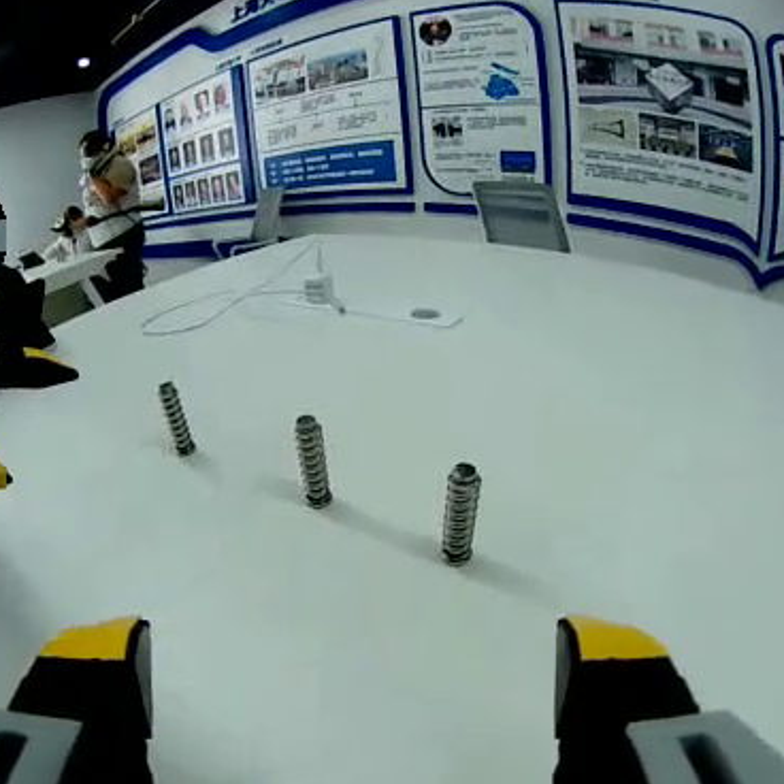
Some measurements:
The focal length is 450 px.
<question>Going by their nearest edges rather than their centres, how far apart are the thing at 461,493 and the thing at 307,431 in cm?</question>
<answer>Around 7.7 cm.</answer>
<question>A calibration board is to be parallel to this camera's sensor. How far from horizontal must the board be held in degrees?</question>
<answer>Around 62°.</answer>
